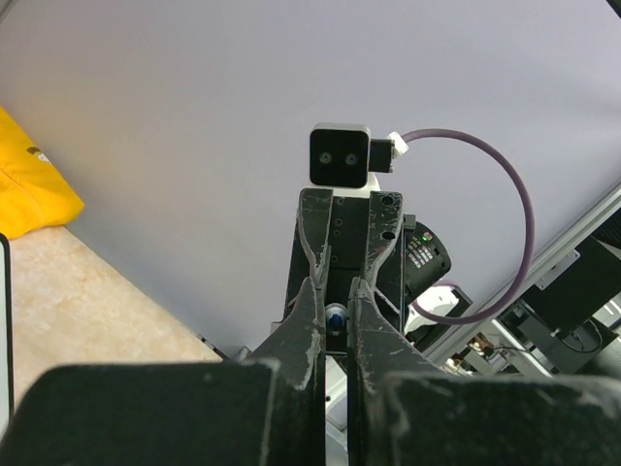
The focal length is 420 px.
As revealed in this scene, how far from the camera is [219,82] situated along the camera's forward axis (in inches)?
29.66

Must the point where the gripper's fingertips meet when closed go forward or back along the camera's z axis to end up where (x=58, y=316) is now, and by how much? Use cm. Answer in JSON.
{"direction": "forward", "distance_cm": 45.0}

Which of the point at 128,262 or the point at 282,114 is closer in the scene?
the point at 282,114

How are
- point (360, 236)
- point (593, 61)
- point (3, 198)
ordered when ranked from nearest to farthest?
point (360, 236)
point (3, 198)
point (593, 61)

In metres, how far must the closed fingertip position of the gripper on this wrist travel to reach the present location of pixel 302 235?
0.09

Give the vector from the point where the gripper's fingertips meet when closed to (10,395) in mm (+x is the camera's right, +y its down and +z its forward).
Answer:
(-34, -6, -114)

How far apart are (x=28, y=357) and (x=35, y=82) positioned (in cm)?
51.6

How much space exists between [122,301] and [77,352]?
0.15 m

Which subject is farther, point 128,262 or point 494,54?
point 128,262

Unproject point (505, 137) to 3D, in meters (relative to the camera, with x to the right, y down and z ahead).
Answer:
(0.354, -0.174, 0.737)

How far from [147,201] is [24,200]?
0.642 ft

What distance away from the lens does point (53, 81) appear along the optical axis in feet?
2.54

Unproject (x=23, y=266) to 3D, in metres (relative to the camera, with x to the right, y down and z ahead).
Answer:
(-0.408, 0.048, 0.621)

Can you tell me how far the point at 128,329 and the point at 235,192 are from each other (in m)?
0.30

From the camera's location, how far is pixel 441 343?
79.8 centimetres

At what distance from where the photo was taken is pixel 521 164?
0.75m

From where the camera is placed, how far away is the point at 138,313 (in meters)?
0.73

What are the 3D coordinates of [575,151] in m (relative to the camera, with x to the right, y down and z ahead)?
(0.488, -0.149, 0.734)

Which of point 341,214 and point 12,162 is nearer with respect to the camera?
point 341,214

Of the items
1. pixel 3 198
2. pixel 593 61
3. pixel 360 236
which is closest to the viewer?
pixel 360 236

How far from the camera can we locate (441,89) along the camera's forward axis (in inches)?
28.60

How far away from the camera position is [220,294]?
84.8cm

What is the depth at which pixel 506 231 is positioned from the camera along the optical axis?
2.546 feet

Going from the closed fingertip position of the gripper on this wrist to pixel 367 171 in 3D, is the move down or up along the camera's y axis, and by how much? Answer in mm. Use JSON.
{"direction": "up", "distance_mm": 63}

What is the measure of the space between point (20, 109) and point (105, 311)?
42.0cm

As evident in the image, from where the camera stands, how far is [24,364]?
510 millimetres

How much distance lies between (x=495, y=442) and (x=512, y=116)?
0.81 m
